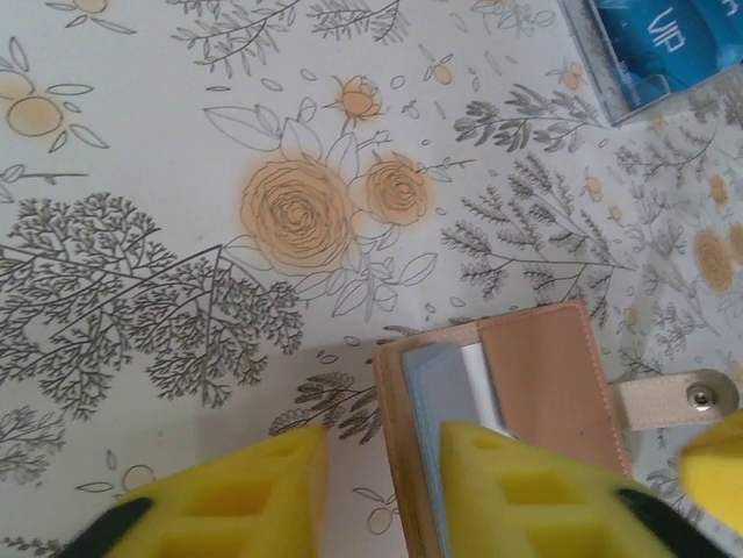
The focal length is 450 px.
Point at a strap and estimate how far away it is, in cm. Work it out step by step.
Pixel: (698, 395)
Edge pixels: (672, 375), (681, 424)
Size in the image = sqrt((681 - 672)**2 + (424 - 375)**2) = 50 px
Actual size ~ 2.1 cm
Depth = focal length * actual size / size in the image = 450 * 2.1 / 50 = 18.9 cm
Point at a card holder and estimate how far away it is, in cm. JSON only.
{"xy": [558, 403], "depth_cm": 18.2}
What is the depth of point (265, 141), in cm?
15.4
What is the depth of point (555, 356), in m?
0.187
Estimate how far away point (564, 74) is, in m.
0.242
